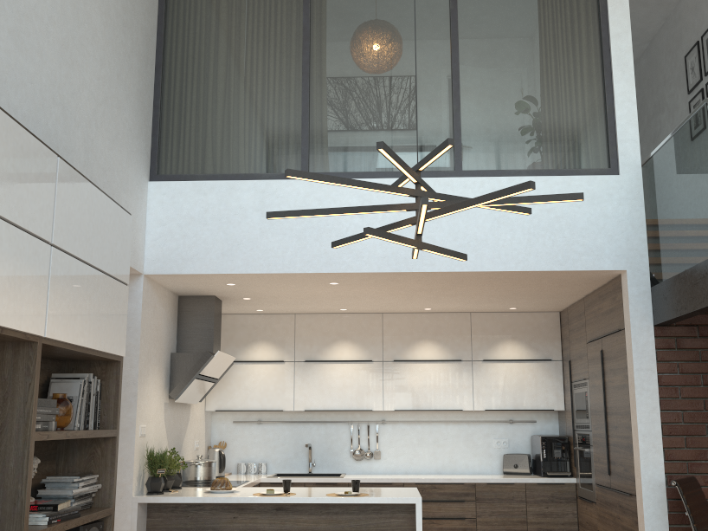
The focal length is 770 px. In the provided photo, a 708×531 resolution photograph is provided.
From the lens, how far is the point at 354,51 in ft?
19.3

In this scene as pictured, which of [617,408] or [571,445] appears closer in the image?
[617,408]

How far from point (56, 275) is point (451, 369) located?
4.78 metres

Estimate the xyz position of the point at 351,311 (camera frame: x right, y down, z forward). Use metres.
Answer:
(-0.02, 0.44, 7.42)

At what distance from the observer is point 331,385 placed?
291 inches

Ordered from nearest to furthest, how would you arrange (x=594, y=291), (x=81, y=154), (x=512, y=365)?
(x=81, y=154)
(x=594, y=291)
(x=512, y=365)

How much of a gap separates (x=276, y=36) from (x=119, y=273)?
269cm

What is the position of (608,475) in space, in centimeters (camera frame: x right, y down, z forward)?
(196, 161, 588)

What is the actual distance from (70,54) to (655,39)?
6728 millimetres

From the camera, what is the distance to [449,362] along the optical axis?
7.40 m

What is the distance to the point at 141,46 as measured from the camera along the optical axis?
5567 millimetres

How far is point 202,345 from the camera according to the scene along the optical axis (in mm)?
6398

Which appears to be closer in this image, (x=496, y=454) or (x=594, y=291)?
(x=594, y=291)

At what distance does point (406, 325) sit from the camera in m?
7.49

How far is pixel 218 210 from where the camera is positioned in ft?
18.5

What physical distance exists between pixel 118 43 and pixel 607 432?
4.53 metres

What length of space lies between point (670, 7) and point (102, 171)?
6.25m

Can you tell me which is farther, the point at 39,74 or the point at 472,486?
the point at 472,486

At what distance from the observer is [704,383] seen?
5.25 metres

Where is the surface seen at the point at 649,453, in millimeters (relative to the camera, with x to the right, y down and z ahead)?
(1995, 1268, 5169)

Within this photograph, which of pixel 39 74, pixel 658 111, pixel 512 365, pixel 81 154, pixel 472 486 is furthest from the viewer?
pixel 658 111

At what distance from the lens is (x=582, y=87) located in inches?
227

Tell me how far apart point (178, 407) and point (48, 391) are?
2.60 m
